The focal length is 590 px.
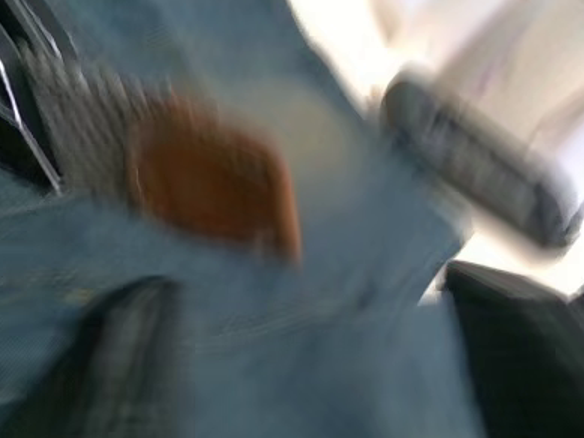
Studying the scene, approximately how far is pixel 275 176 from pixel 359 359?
19.4cm

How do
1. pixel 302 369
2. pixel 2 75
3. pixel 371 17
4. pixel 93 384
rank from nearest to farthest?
pixel 93 384 → pixel 2 75 → pixel 302 369 → pixel 371 17

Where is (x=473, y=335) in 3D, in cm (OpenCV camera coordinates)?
(2.6, 1.7, 8.6)

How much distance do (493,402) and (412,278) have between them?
30.1cm

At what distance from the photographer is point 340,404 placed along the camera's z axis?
269 millimetres

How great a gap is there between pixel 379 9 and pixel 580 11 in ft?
0.77

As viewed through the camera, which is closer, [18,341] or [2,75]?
[2,75]

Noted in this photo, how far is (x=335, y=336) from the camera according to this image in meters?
0.29

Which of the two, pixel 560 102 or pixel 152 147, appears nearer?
pixel 152 147

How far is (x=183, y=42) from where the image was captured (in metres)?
0.40

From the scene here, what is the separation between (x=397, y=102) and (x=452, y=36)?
0.473 ft

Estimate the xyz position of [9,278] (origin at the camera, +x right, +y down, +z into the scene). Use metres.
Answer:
(-0.103, 0.022, 0.212)

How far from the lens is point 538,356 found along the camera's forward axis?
0.236 ft

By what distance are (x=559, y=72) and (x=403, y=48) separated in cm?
15.8

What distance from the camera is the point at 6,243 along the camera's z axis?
0.22 meters

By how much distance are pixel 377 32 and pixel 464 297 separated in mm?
622

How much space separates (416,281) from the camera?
0.38 meters

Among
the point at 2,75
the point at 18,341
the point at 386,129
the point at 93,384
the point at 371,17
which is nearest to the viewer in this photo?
the point at 93,384

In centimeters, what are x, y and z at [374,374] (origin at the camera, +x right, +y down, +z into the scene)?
(4.0, 7.6, 28.7)

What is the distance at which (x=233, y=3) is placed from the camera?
1.568ft

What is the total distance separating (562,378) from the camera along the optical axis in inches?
2.67

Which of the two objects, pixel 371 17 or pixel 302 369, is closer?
pixel 302 369

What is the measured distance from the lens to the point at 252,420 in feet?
0.80
